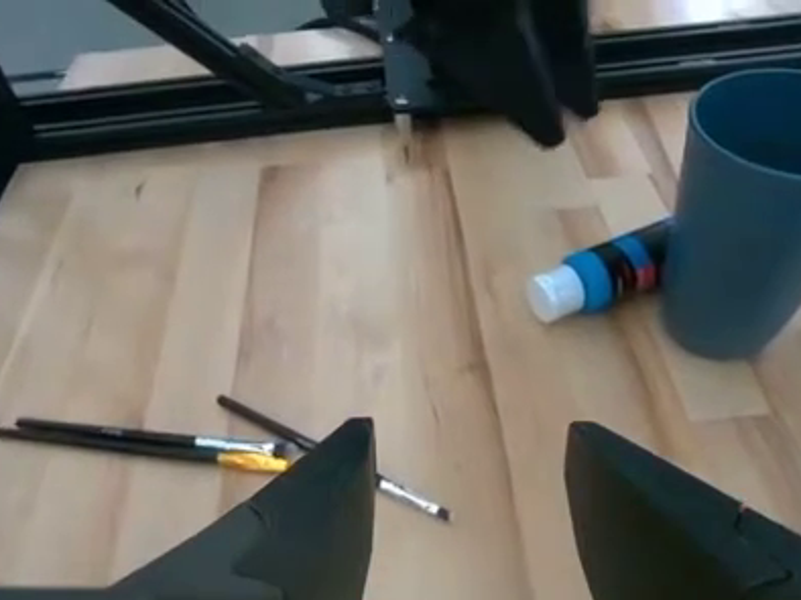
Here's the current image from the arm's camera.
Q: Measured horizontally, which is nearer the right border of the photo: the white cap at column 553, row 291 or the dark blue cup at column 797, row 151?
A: The dark blue cup
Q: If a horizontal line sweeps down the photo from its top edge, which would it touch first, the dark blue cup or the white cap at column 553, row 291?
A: The dark blue cup
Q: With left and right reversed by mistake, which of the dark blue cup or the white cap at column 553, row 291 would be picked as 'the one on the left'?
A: The dark blue cup
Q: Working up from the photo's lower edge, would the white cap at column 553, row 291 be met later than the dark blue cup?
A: No
